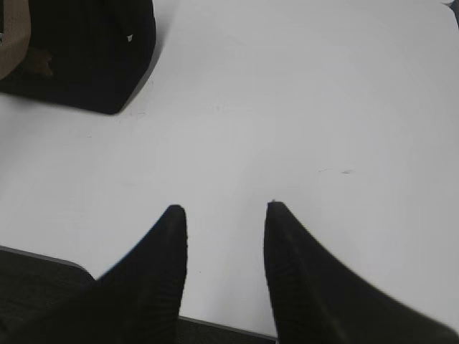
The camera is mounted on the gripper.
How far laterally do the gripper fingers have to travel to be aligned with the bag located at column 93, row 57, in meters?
0.132 m left
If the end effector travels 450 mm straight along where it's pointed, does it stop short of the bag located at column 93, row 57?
No
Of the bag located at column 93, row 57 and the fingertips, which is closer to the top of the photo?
The bag located at column 93, row 57
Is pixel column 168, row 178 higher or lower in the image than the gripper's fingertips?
Higher
